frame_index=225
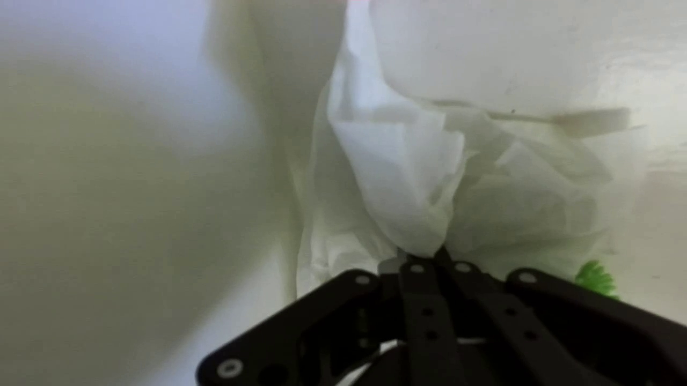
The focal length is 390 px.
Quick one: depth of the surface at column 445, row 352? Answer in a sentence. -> Measured from the camera, the surface at column 445, row 352 is 0.081m away.
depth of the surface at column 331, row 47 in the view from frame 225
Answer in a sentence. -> The camera's distance to the surface at column 331, row 47 in the view from frame 225 comes out to 0.151m.
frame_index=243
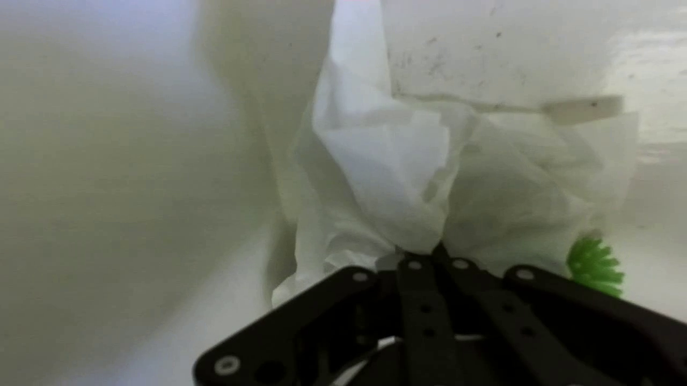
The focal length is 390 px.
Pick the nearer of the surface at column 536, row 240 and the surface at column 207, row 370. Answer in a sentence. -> Looking at the surface at column 536, row 240 and the surface at column 207, row 370, what sits nearer the lens is the surface at column 207, row 370.
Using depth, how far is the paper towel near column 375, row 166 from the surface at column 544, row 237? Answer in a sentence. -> The surface at column 544, row 237 lies at a distance from the paper towel near column 375, row 166 of about 0.067m.
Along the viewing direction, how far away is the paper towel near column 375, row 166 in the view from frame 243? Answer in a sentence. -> The paper towel near column 375, row 166 in the view from frame 243 has a depth from the camera of 0.138m.
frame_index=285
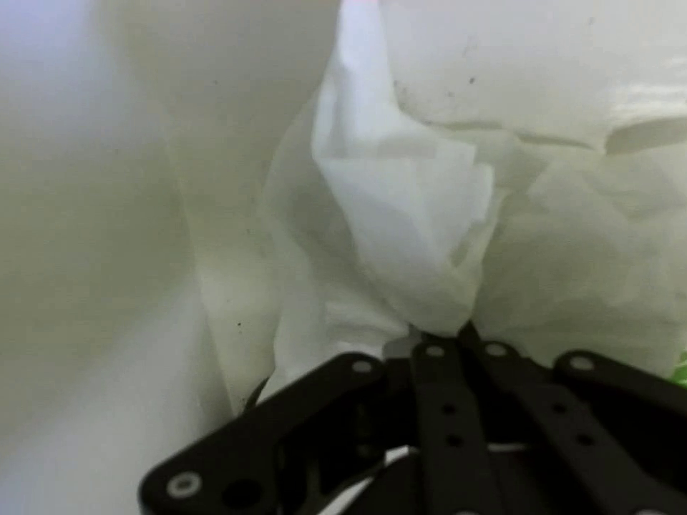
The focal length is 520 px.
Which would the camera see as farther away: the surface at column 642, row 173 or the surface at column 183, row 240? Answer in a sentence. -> Between the surface at column 642, row 173 and the surface at column 183, row 240, the greater distance from the camera belongs to the surface at column 183, row 240.
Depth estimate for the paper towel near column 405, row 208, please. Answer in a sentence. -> From where the picture was taken, the paper towel near column 405, row 208 is about 0.138m away.
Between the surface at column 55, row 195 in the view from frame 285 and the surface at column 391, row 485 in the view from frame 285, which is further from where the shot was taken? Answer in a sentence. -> Ranking the surface at column 391, row 485 in the view from frame 285 and the surface at column 55, row 195 in the view from frame 285 by depth, the farther comes out as the surface at column 55, row 195 in the view from frame 285.
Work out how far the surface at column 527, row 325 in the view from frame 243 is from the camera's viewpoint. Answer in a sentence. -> Along the camera's viewing axis, the surface at column 527, row 325 in the view from frame 243 is 0.091m out.
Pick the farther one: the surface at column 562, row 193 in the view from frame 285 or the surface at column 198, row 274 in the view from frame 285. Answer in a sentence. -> Of the surface at column 562, row 193 in the view from frame 285 and the surface at column 198, row 274 in the view from frame 285, the one sitting further away is the surface at column 198, row 274 in the view from frame 285.
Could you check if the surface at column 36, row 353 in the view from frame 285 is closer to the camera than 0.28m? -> Yes.
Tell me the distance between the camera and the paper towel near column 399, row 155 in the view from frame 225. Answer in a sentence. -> The paper towel near column 399, row 155 in the view from frame 225 lies at roughly 0.139m from the camera.
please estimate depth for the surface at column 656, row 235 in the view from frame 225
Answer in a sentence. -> The z-distance from the camera to the surface at column 656, row 235 in the view from frame 225 is 0.148m.
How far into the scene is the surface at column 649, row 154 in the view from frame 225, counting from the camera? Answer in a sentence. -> Measured from the camera, the surface at column 649, row 154 in the view from frame 225 is 0.135m away.
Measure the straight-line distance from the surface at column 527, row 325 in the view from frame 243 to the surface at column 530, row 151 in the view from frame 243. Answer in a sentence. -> Taking depth into account, the surface at column 527, row 325 in the view from frame 243 and the surface at column 530, row 151 in the view from frame 243 are 0.069m apart.
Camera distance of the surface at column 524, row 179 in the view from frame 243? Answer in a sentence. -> From the lens, the surface at column 524, row 179 in the view from frame 243 is about 0.137m away.
